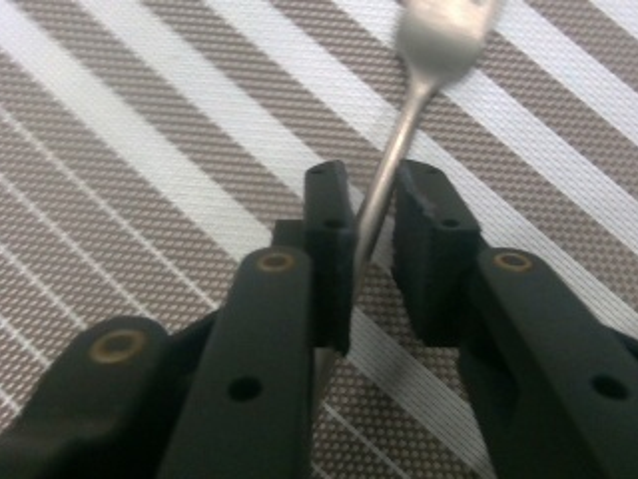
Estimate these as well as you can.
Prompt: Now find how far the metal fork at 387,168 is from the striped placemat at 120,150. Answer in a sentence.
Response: It's about 6.8cm.

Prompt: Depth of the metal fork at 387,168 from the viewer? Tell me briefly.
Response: Estimated at 10.3cm.

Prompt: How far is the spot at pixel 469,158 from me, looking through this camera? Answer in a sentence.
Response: I'd estimate 10.9cm.

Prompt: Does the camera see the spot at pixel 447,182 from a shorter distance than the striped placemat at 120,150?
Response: Yes

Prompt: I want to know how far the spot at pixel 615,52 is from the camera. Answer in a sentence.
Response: The spot at pixel 615,52 sits about 11.0cm away.

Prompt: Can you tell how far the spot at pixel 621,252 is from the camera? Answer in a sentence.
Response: I'd estimate 10.5cm.

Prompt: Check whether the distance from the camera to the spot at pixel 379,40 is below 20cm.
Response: Yes

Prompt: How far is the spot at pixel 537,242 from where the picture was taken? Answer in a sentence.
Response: The camera is 10.7cm from the spot at pixel 537,242.

